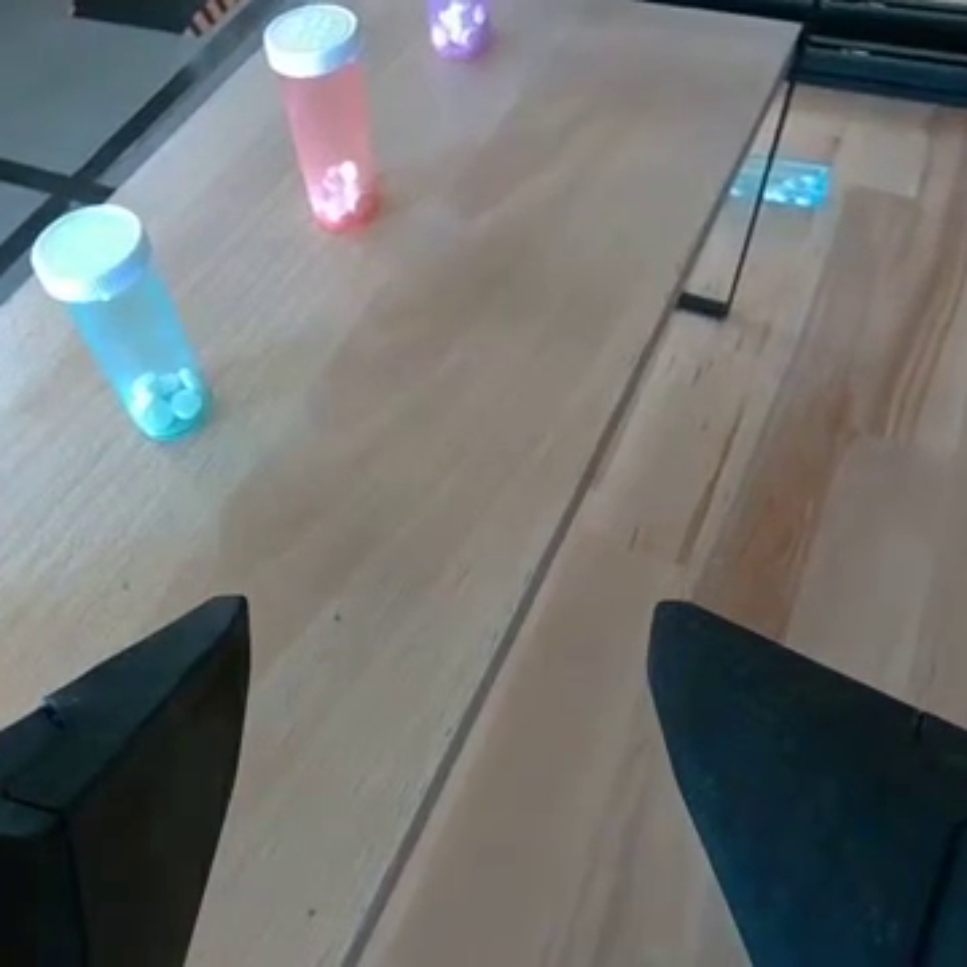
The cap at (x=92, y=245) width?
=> 1.1 in
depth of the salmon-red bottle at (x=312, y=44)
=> 9.4 in
